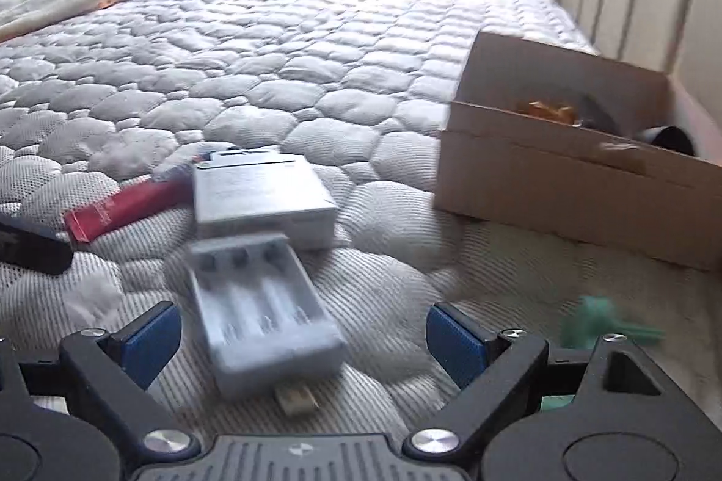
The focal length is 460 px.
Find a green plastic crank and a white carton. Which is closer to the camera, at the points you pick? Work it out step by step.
Green plastic crank: at (600, 319), depth ~ 15.3 cm
White carton: at (261, 200), depth ~ 22.1 cm
Depths: 15.3 < 22.1
Closer to the camera: green plastic crank
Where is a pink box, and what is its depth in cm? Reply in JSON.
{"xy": [582, 185], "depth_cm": 21.1}
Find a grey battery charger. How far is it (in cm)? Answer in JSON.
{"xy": [264, 312], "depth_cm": 17.9}
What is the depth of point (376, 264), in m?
0.219
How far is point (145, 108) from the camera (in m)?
0.395
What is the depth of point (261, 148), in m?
0.329
